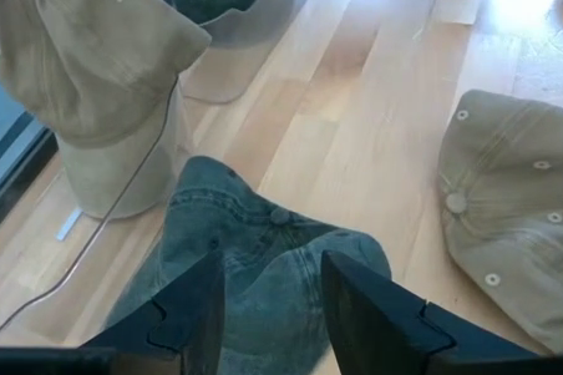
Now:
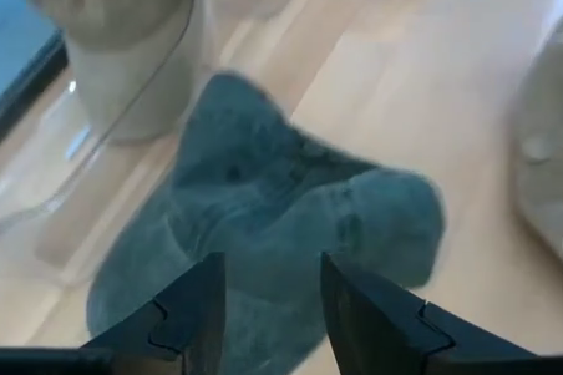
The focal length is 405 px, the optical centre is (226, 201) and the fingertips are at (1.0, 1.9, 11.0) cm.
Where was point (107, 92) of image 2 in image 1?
[97, 181]
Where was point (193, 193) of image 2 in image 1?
[180, 266]
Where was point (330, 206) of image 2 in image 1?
[296, 267]
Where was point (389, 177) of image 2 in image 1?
[343, 238]
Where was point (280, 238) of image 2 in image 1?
[257, 298]
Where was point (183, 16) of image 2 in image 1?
[161, 116]
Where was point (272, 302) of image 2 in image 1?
[255, 355]
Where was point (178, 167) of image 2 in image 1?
[165, 243]
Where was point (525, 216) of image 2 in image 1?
[454, 259]
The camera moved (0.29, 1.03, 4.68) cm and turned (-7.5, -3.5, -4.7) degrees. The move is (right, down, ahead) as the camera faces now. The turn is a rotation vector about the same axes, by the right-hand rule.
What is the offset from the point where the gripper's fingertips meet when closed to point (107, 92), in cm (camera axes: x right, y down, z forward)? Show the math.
Same point in image 1: (97, 181)
Lens distortion: small
Corrected for the turn = (97, 181) rotated by (7.5, 3.5, 4.7) degrees = (126, 118)
Shift in y = 118 − 92 = 26 px
Pixels from centre = 118 − 201 = -83 px
Depth = (focal length × move down − pixels from centre × move ahead) / shift = (405 × 1.03 − (-83) × 4.68) / 26 = (417.15 − (-388.44)) / 26 = 805.59 / 26 = 31.0 cm
Right of the camera = (x − centre x) × depth / focal length = (107 − 226) × 31.0 / 405 = -9.1 cm
Down from the camera = (y − centre y) × depth / focal length = (92 − 201) × 31.0 / 405 = -8.3 cm
Offset = (right, down, depth) − fingertips = (-9.1, -8.3, 31.0) − (1.0, 1.9, 11.0) = (-10.1, -10.2, 20.0) cm
Would the fingertips close on that exact spot? no
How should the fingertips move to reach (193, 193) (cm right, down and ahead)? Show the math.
Same point in image 1: (180, 266)
Lens distortion: small
Corrected for the turn = (180, 266) rotated by (7.5, 3.5, 4.7) degrees = (202, 209)
Shift in y = 209 − 193 = 16 px
Pixels from centre = 209 − 201 = 8 px
Depth = (focal length × move down − pixels from centre × move ahead) / shift = (405 × 1.03 − 8 × 4.68) / 16 = (417.15 − 37.44) / 16 = 379.71 / 16 = 23.7 cm
Right of the camera = (x − centre x) × depth / focal length = (193 − 226) × 23.7 / 405 = -1.9 cm
Down from the camera = (y − centre y) × depth / focal length = (193 − 201) × 23.7 / 405 = -0.5 cm
Offset = (right, down, depth) − fingertips = (-1.9, -0.5, 23.7) − (1.0, 1.9, 11.0) = (-2.9, -2.4, 12.7) cm
Would the fingertips close on that exact spot? no
